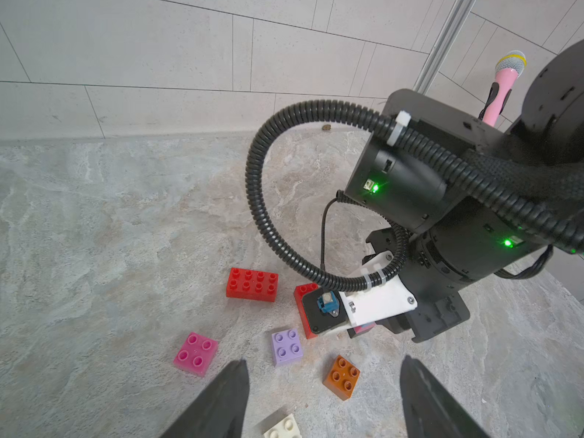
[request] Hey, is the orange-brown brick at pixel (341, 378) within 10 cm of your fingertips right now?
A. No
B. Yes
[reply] A
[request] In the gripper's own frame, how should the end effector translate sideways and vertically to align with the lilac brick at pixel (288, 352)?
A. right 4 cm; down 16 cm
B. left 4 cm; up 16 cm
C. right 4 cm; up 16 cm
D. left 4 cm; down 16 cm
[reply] D
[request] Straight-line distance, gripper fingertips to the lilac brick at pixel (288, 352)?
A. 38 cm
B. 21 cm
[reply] B
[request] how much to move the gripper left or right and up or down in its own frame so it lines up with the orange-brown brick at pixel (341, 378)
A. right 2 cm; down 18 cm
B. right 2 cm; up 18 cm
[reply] A
